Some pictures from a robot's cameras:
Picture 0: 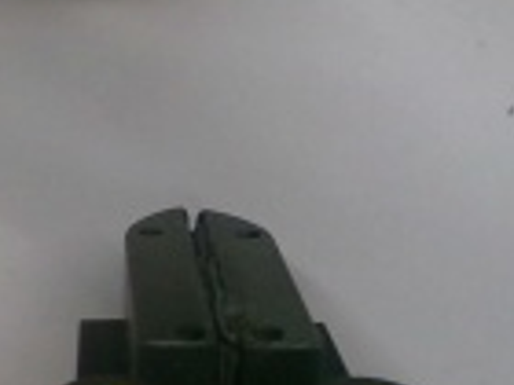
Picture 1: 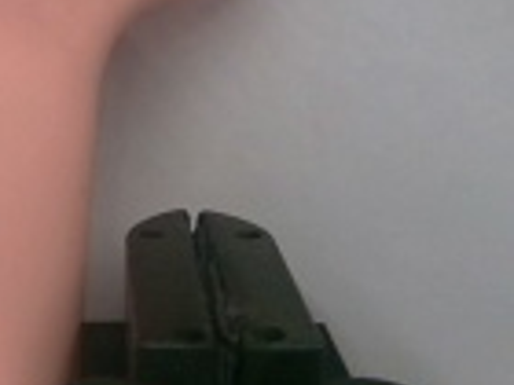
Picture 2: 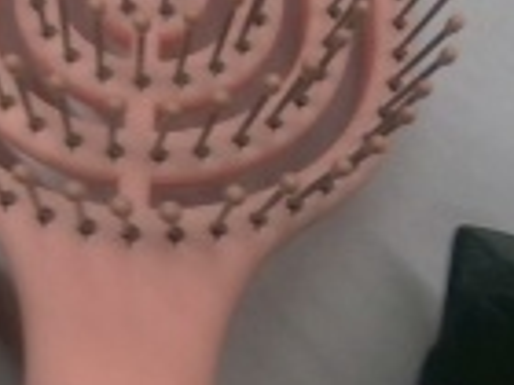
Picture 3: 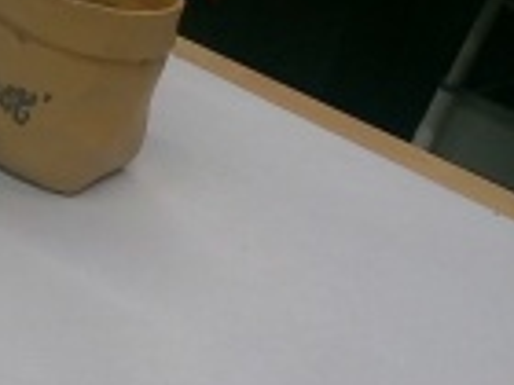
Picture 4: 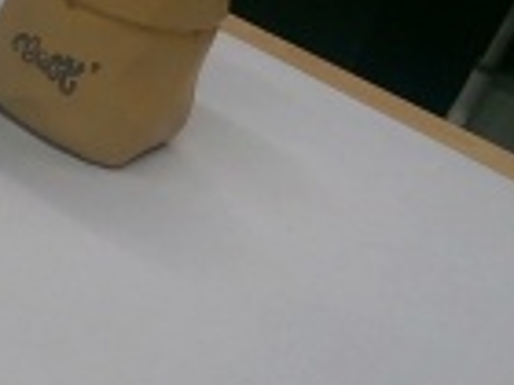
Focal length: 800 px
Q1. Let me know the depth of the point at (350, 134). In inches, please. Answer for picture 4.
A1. Depth: 16.2 inches.

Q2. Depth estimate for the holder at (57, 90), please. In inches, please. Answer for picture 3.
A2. 11.1 inches from the camera.

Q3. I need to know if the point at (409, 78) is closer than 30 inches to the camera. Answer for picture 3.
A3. no

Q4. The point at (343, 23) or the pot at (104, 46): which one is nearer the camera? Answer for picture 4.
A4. I'd say the pot at (104, 46).

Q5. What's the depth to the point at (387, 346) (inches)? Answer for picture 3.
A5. The point at (387, 346) sits about 11.4 inches away.

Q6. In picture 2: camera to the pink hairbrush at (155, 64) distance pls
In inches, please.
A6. Depth: 3.7 inches.

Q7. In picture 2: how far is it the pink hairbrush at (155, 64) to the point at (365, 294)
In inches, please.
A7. Just about 1.7 inches.

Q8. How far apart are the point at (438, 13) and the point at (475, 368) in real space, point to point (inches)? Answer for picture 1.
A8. That's roughly 2.4 inches.

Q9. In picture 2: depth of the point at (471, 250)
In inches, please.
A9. Its depth is about 3.5 inches.

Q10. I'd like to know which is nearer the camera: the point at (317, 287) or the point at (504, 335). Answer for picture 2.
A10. The point at (504, 335) is in front.

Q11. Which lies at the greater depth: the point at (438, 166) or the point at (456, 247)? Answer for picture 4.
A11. The point at (438, 166), it's more distant.

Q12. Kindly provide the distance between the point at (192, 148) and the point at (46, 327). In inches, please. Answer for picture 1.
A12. About 2.1 inches.

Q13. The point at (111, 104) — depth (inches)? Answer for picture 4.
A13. 11.2 inches from the camera.

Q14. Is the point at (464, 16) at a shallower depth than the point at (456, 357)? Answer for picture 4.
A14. no

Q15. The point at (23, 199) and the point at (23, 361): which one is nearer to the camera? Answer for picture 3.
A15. The point at (23, 361) is closer to the camera.

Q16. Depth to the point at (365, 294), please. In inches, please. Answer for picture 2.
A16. Somewhere near 4.4 inches.

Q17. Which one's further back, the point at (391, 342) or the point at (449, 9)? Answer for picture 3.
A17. The point at (449, 9), it's more distant.

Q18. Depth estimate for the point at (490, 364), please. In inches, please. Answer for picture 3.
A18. That's 12.0 inches.

